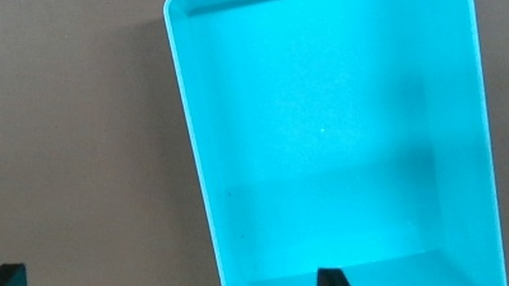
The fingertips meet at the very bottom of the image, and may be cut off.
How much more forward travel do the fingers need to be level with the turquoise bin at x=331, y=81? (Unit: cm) 34.1
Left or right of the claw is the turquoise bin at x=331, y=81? right
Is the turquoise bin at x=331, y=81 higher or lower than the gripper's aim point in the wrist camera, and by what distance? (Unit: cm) up by 3.9
